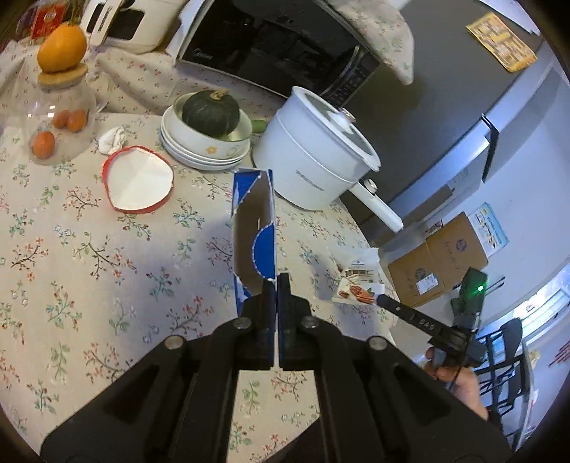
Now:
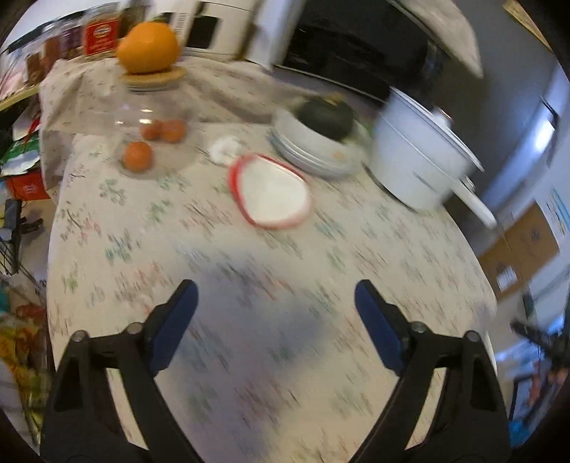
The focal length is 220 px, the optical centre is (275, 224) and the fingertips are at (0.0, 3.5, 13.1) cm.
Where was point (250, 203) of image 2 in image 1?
[115, 191]
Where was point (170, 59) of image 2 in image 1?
[76, 59]
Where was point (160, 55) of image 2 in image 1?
[66, 58]
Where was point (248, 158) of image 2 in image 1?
[127, 149]
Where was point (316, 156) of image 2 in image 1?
[189, 149]
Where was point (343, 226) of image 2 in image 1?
[203, 217]
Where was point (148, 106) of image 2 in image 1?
[52, 102]
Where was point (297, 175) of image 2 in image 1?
[170, 166]
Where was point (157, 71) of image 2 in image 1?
[63, 71]
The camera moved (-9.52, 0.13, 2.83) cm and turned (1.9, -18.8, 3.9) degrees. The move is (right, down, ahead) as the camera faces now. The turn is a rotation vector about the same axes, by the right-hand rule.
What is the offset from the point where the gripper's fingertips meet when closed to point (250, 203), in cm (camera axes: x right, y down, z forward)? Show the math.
Match in image 1: (115, 191)
Lens distortion: too large to triangulate
Depth by eye ≈ 27.1 cm
Right of the camera = (x - centre x) × depth / focal length = (250 - 275) × 27.1 / 220 = -3.1 cm
Down from the camera = (y - centre y) × depth / focal length = (203 - 224) × 27.1 / 220 = -2.6 cm
Offset = (right, down, depth) - fingertips = (-3.1, -2.6, 27.1) - (0.0, 3.5, 13.1) = (-3.1, -6.1, 14.0) cm
Would the fingertips close on that exact spot? no
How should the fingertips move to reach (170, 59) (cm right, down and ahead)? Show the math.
Match in image 1: (76, 59)
Lens distortion: too large to triangulate
Depth by eye ≈ 17.6 cm
Right of the camera ≈ -12.1 cm
Down from the camera ≈ -19.0 cm
Offset = (right, down, depth) - fingertips = (-12.1, -19.0, 17.6) - (0.0, 3.5, 13.1) = (-12.1, -22.5, 4.5) cm
Would the fingertips close on that exact spot? no
